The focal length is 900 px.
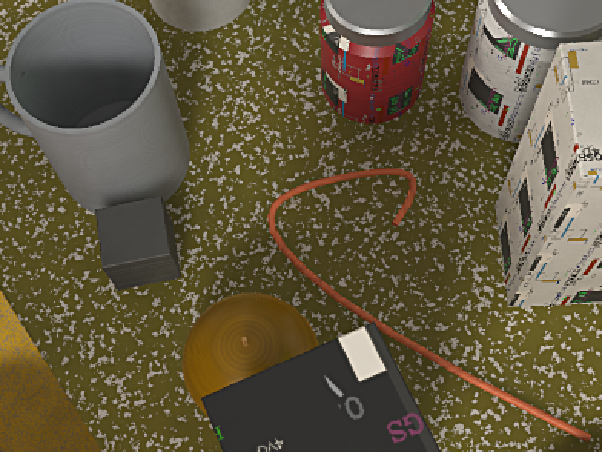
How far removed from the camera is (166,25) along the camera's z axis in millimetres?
632

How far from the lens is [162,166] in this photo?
1.783 ft

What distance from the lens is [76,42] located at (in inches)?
21.10

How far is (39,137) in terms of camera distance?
0.494m

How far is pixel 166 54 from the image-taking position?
2.042 ft
